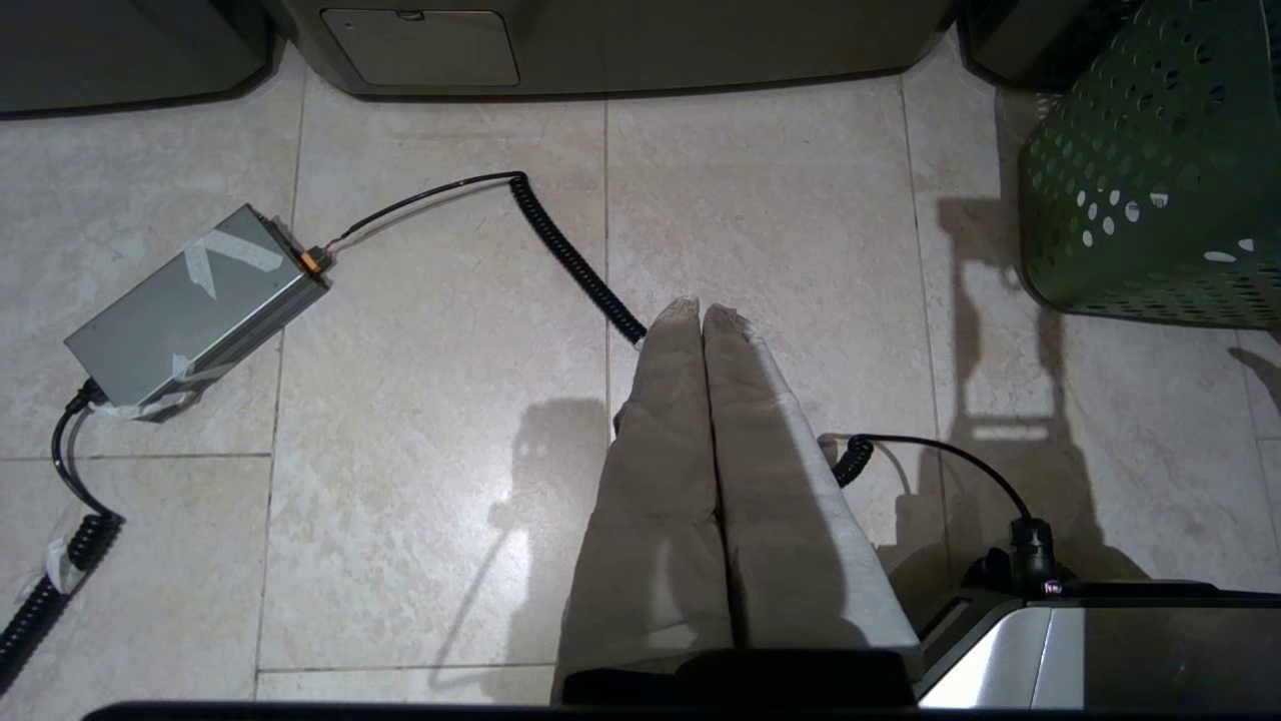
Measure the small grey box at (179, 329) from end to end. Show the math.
True size ≈ 21.8 cm
Edges: (102, 388), (293, 245)
Size in the image = √((293 - 102)² + (388 - 245)²) = 239 px
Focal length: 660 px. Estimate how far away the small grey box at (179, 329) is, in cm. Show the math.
Depth = focal length · true size / size in the image = 660 · 21.8 / 239 = 60.2 cm
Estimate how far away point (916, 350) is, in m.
0.673
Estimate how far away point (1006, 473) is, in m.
0.651
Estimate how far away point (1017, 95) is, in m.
0.732
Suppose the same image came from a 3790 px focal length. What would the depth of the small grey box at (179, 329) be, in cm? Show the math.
Depth = focal length · true size / size in the image = 3790 · 21.8 / 239 = 345.7 cm
